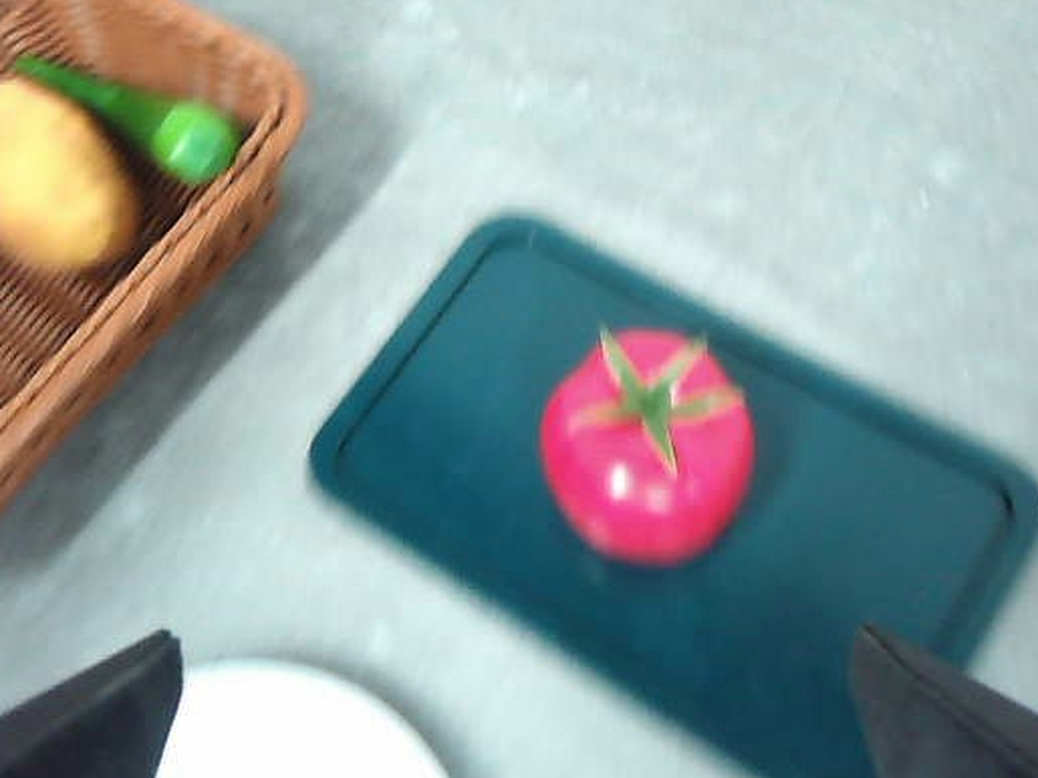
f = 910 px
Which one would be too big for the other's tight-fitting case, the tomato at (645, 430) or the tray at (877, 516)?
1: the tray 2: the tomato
1
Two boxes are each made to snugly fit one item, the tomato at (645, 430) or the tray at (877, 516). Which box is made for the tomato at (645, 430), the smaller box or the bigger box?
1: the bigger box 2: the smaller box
2
